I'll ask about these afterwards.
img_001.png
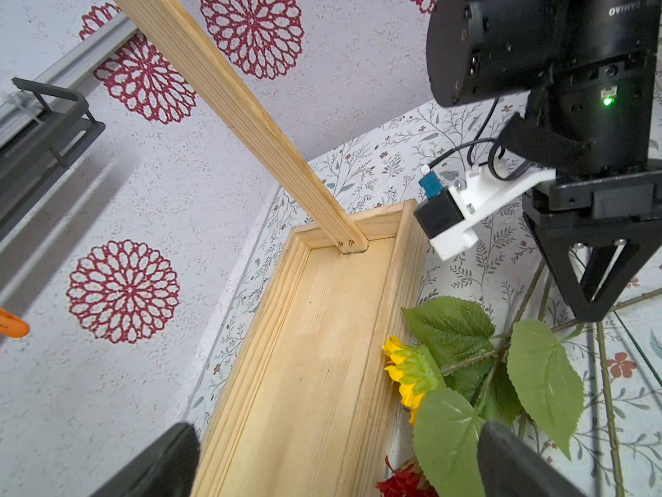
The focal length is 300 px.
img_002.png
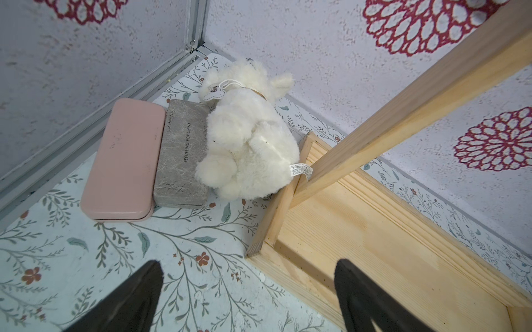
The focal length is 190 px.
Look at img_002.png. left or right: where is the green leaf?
left
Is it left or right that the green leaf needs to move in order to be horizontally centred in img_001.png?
left
